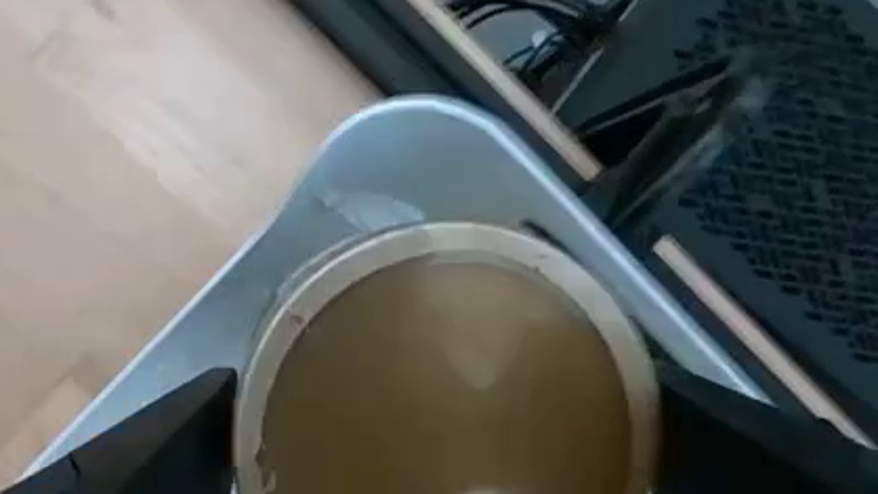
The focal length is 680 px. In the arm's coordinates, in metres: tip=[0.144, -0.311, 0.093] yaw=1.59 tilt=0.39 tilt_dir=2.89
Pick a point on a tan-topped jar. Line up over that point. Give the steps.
Tan-topped jar: pixel (444, 429)
Spot straight below the gripper: (428, 393)
Offset right in the image ≈ -0.001 m
Offset up in the image ≈ -0.002 m
Image right, in the arm's axes = (cos(yaw), sin(yaw)) = (cos(1.59), sin(1.59)) = (-0.019, 1.000)
Image up, in the arm's axes = (-sin(yaw), cos(yaw)) = (-1.000, -0.019)
Move = offset right × image right + offset up × image up = -0.001 × (-0.019, 1.000) + (-0.002) × (-1.000, -0.019) = (0.002, -0.001) m
New position = tip + move = (0.144, -0.311) + (0.002, -0.001) = (0.146, -0.312) m
Length of the move = √(0.002² + (-0.001)²) = 0.002 m
Lined up before the move (within 0.02 m)? 0.002 < 0.02, so yes
